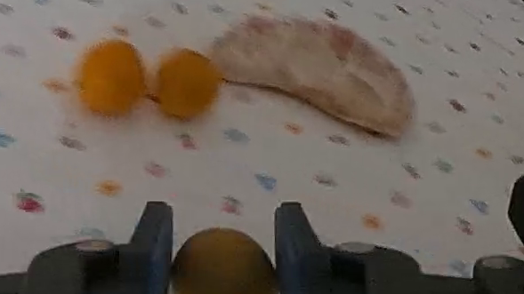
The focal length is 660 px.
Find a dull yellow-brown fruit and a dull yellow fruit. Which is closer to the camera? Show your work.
Dull yellow-brown fruit: at (221, 275), depth ≈ 12.9 cm
Dull yellow fruit: at (108, 75), depth ≈ 22.1 cm
Depths: 12.9 < 22.1
Answer: dull yellow-brown fruit
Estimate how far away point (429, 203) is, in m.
0.239
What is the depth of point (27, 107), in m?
0.220
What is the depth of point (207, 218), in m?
0.204
